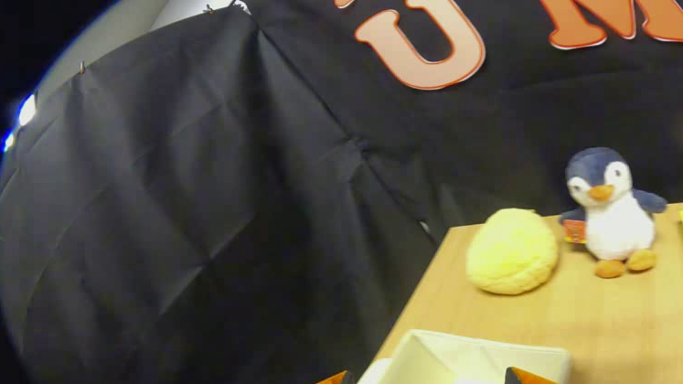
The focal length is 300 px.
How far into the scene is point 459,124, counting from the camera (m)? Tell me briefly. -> In camera coordinates, point 459,124 has a depth of 0.733 meters.
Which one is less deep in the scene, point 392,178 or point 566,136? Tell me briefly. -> Of the two, point 392,178 and point 566,136, the one nearest the camera is point 566,136.
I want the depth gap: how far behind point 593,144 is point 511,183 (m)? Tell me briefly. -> The distance from the camera to point 511,183 exceeds that to point 593,144 by 0.244 meters.
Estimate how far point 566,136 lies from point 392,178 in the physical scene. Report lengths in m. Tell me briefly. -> A straight line from point 392,178 to point 566,136 would be 0.571 meters long.
